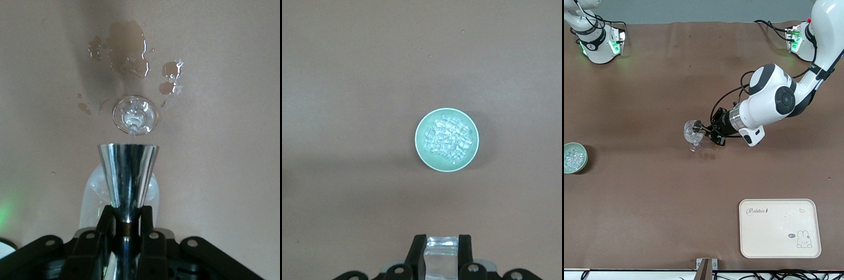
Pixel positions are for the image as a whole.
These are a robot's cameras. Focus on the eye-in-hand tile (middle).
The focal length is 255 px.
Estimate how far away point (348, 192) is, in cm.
61.3
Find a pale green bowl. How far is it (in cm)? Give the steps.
Location: (421, 152)
Opposite edges: (415, 140), (479, 140)
Size in the image = 479 - 415 = 64 px
Physical size: about 14.1 cm
Depth = focal length * physical size / size in the image = 255 * 14.1 / 64 = 56.2 cm
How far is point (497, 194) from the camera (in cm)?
60.1
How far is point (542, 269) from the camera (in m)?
0.627
